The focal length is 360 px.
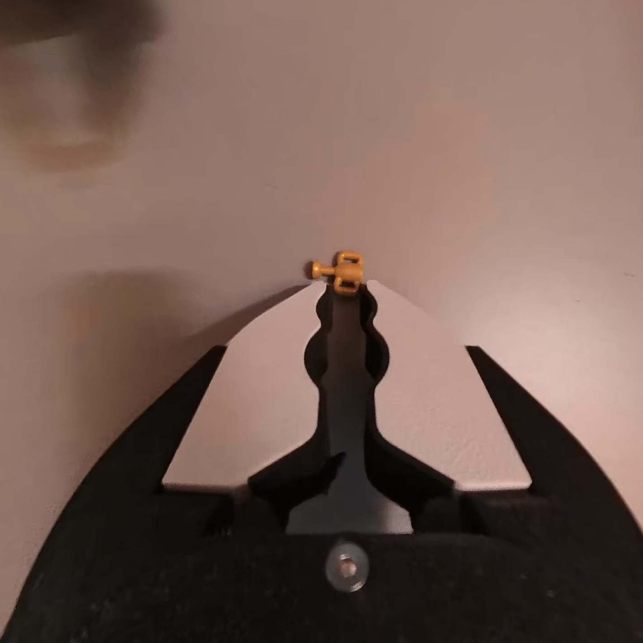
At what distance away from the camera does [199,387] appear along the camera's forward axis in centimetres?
8.5

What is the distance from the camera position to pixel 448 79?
148mm

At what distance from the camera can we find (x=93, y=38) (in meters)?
0.161

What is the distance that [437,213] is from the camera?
14.7cm

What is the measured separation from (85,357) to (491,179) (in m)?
0.182

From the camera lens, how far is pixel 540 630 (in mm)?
43

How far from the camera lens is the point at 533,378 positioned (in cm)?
14.2

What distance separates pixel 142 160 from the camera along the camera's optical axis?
0.157m

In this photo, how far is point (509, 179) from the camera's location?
0.145 metres

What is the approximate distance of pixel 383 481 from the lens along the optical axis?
0.074 m

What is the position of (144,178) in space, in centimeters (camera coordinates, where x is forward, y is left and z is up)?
(15.7, 7.3, 6.0)

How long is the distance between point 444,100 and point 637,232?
9.7 cm

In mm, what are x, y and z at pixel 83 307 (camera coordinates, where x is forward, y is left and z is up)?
(157, 95, 6)

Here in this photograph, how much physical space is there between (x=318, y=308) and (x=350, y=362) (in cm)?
4.3

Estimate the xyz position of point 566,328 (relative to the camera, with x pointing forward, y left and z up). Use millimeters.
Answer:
(141, -101, -3)

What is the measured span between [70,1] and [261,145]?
0.345ft
